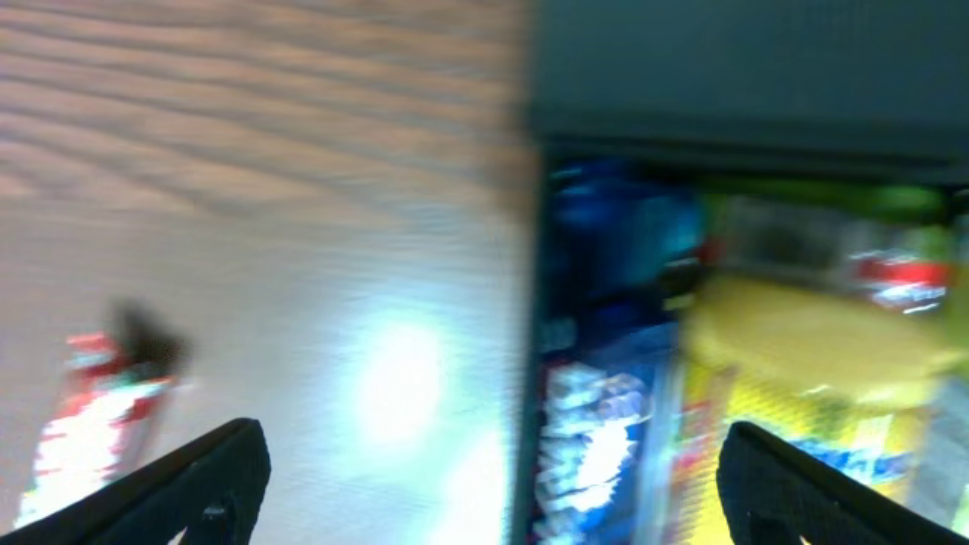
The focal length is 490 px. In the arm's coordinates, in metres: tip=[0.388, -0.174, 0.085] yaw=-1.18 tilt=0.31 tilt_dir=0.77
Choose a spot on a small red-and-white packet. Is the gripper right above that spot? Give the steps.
Small red-and-white packet: pixel (88, 427)
Going straight down, the gripper lands at: (514, 323)
Gap right in the picture ~ -0.174 m
Gap up in the picture ~ -0.049 m
Picture right, in the arm's axes = (cos(yaw), sin(yaw)) = (cos(-1.18), sin(-1.18)) = (0.381, -0.925)
Picture up, in the arm's axes = (-sin(yaw), cos(yaw)) = (0.925, 0.381)
Move = gap right * picture right + gap up * picture up = -0.174 * (0.381, -0.925) + (-0.049) * (0.925, 0.381) = (-0.112, 0.142) m
Goal = tip + move = (0.388, -0.174) + (-0.112, 0.142) = (0.276, -0.032) m
Length of the move = sqrt((-0.112)**2 + 0.142**2) = 0.181 m
Lined up (within 0.02 m)? 0.181 >= 0.02, so no
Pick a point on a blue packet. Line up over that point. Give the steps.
Blue packet: pixel (607, 377)
Going straight down, the gripper lands at: (514, 323)
Gap right in the picture ~ 0.029 m
Gap up in the picture ~ -0.001 m
Picture right, in the arm's axes = (cos(yaw), sin(yaw)) = (cos(-1.18), sin(-1.18)) = (0.381, -0.925)
Picture up, in the arm's axes = (-sin(yaw), cos(yaw)) = (0.925, 0.381)
Move = gap right * picture right + gap up * picture up = 0.029 * (0.381, -0.925) + (-0.001) * (0.925, 0.381) = (0.010, -0.027) m
Goal = tip + move = (0.388, -0.174) + (0.010, -0.027) = (0.398, -0.201) m
Length of the move = sqrt(0.010**2 + (-0.027)**2) = 0.029 m
Lined up before the move (within 0.02 m)? 0.029 >= 0.02, so no
